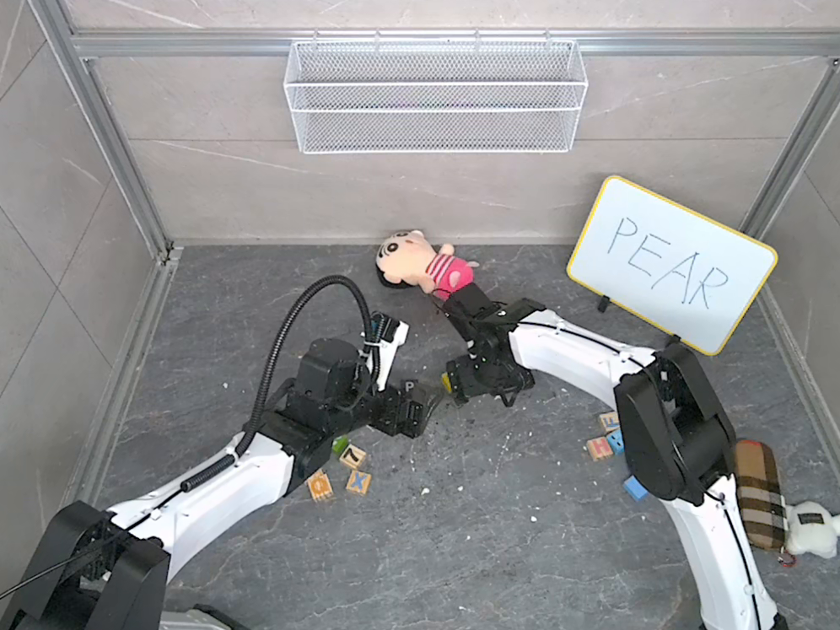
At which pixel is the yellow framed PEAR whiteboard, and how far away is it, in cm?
(700, 281), 101.9 cm
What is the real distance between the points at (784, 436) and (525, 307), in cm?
52.7
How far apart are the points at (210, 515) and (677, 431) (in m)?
0.436
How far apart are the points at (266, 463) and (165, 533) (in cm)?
12.8
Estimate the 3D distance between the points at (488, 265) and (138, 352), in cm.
66.4
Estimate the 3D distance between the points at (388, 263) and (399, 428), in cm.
41.4
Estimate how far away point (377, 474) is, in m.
0.926
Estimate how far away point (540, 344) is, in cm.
70.6
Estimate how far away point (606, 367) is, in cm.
62.5
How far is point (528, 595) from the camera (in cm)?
82.0
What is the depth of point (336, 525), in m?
0.879
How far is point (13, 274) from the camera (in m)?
0.846
